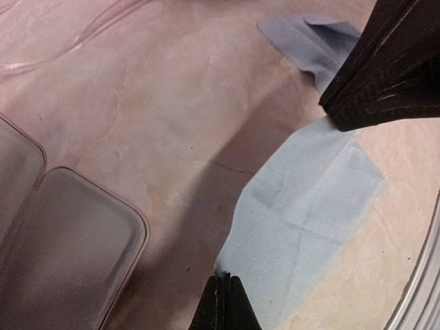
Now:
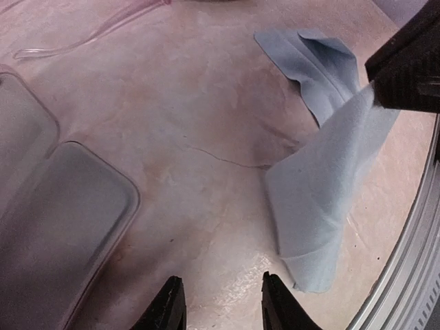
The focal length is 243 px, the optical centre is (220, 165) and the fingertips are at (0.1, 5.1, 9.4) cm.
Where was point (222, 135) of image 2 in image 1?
[234, 143]
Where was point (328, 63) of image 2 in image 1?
[341, 50]
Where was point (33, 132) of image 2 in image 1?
[16, 163]
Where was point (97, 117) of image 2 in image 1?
[88, 135]
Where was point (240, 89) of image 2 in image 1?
[250, 86]
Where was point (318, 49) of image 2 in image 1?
[328, 35]
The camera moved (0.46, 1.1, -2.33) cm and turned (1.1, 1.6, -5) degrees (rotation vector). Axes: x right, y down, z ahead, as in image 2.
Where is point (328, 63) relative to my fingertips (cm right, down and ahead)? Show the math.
Match in image 1: (341, 50)
Lens distortion: too large to triangulate
Depth by eye ≈ 21.9 cm
Right of the camera ≈ 11.2 cm
Down from the camera ≈ -10.5 cm
Offset = (right, down, depth) - fingertips = (11.2, -10.5, 21.9) - (0.1, 5.1, 9.4) = (11.1, -15.6, 12.5) cm
Is that point where the fingertips would close? no
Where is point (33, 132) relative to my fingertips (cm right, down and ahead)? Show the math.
Match in image 1: (16, 163)
Lens distortion: too large to triangulate
Depth by eye ≈ 14.1 cm
Right of the camera ≈ -13.8 cm
Down from the camera ≈ -2.4 cm
Offset = (right, down, depth) - fingertips = (-13.8, -2.4, 14.1) - (0.1, 5.1, 9.4) = (-13.9, -7.5, 4.7) cm
Is that point where the fingertips would close? no
